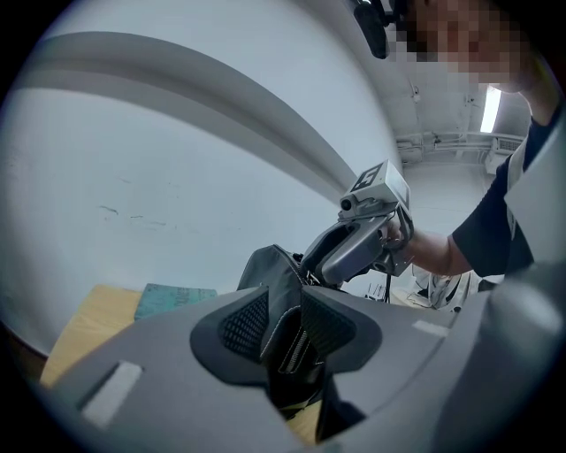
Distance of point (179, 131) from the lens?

30.7 centimeters

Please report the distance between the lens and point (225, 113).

38.0 centimeters

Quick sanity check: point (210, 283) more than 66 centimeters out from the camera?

no

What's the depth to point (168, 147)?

30.1 centimeters

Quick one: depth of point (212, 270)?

44.3 centimeters

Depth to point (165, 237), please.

33.9 centimeters

